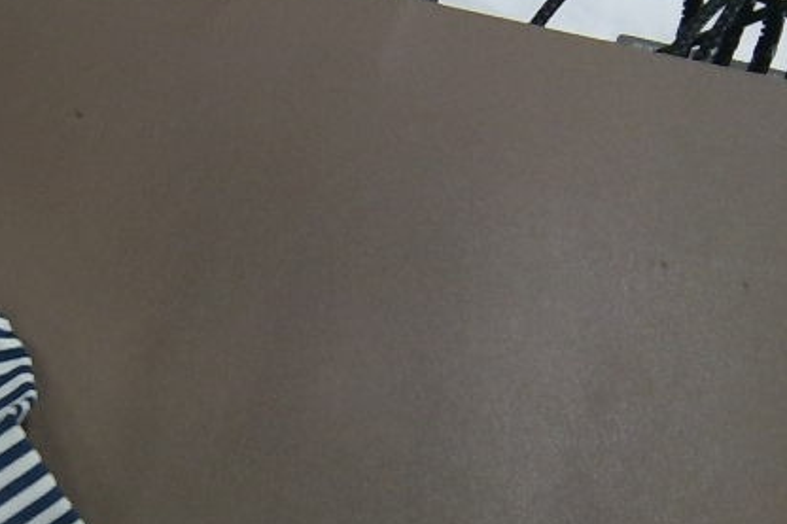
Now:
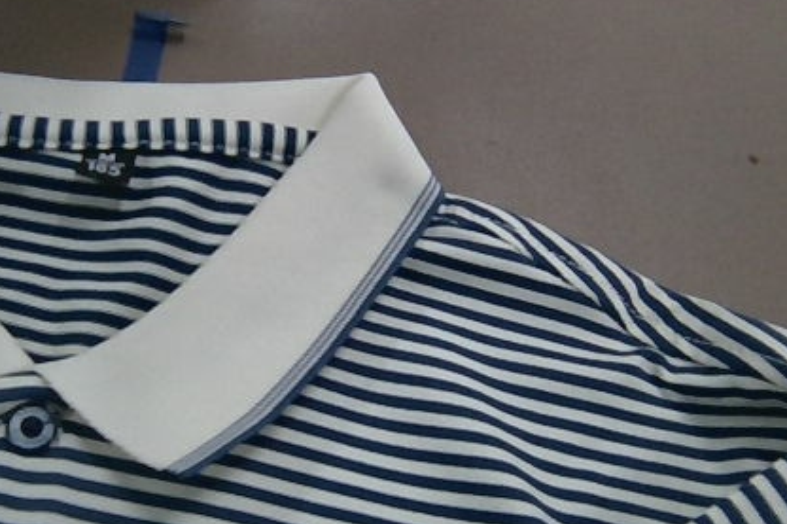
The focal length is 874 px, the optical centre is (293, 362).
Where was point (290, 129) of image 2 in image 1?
out of view
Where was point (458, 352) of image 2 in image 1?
out of view
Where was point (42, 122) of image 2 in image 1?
out of view
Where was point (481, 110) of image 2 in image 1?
out of view
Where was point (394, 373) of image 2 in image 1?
out of view
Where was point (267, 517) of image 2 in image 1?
out of view
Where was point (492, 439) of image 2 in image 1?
out of view
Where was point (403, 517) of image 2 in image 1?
out of view
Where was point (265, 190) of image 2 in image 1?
out of view
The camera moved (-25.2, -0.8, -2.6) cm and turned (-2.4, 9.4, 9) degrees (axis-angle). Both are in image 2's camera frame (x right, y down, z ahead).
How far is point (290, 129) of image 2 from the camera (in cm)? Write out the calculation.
Same point in image 1: out of view, so can't triangulate
Depth ~ 24.1 cm
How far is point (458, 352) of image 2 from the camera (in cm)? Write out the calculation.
Same point in image 1: out of view, so can't triangulate
Depth ~ 22.2 cm
